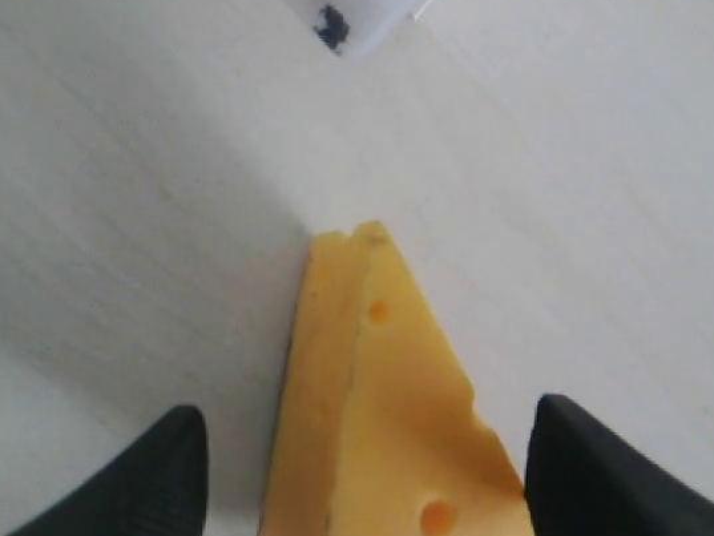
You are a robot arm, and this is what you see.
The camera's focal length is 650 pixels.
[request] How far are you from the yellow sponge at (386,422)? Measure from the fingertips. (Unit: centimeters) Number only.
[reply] 1.3
